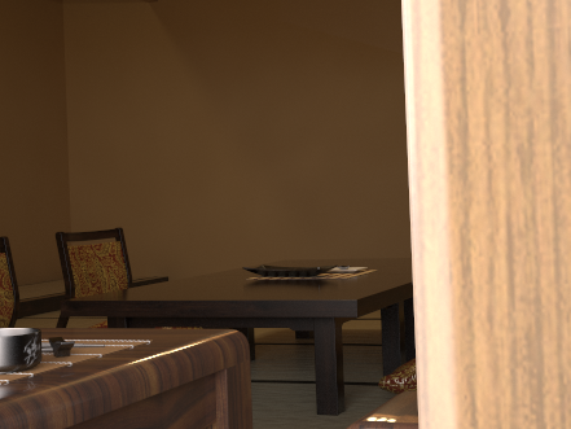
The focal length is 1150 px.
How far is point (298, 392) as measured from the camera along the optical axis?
3.90 metres

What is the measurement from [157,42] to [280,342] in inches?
158

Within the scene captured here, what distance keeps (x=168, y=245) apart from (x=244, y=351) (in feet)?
23.9

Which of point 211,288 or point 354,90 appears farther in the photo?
point 354,90

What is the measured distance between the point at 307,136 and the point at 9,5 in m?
2.36

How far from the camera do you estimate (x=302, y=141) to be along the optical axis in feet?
27.1

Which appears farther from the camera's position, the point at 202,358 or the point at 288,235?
the point at 288,235

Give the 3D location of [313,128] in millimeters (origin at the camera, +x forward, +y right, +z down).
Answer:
(8217, 205, -613)

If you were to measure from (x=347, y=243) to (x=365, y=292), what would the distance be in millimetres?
4591

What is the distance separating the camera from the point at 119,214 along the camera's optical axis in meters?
8.81

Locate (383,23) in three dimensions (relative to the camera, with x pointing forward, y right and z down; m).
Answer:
(8.00, 0.69, -1.33)

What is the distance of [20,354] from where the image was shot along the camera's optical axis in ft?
3.66

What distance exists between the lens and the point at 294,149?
27.1 ft

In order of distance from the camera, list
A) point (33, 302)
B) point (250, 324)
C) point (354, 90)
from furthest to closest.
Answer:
1. point (354, 90)
2. point (33, 302)
3. point (250, 324)

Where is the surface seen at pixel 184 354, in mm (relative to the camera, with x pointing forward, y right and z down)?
(1277, -112, 155)

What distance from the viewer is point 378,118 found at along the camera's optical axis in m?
8.04

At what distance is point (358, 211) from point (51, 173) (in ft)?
7.85

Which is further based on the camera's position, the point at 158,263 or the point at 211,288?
the point at 158,263

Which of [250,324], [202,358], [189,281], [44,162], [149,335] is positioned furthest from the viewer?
[44,162]

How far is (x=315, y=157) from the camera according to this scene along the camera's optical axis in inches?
323

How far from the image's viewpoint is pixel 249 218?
8.42 metres

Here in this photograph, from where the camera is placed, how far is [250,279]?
4303 mm

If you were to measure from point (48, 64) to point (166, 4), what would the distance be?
1016mm
